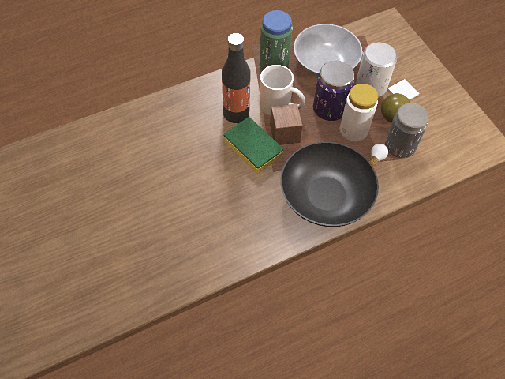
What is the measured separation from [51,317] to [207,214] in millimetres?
355

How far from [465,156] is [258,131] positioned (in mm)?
457

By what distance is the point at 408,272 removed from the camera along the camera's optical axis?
2.150 meters

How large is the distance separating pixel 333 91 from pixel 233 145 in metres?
0.240

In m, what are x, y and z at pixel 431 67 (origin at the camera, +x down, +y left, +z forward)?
(-0.293, -0.430, 1.423)

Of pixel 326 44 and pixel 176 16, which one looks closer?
pixel 326 44

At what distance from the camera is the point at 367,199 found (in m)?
1.205

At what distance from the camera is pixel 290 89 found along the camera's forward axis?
4.195 ft

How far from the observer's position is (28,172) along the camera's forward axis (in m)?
1.251

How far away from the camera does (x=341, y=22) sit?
2.781m

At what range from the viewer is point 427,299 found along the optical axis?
209.8 centimetres

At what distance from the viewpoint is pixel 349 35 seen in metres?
1.418

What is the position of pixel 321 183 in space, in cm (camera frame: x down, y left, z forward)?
(-1.2, -14.5, 124.6)

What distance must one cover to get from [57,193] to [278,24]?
58.8 cm

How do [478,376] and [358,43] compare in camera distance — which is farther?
[478,376]

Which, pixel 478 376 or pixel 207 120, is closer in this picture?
pixel 207 120

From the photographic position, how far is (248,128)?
1.286 m
